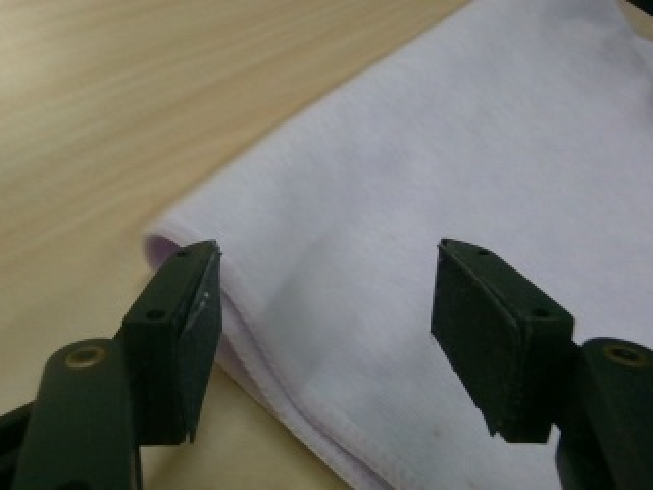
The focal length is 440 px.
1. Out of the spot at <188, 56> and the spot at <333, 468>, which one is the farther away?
spot at <188, 56>
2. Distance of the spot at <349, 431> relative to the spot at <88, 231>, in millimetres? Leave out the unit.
103
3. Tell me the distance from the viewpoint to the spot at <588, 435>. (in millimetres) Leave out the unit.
67
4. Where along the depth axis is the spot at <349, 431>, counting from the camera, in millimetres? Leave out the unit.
129
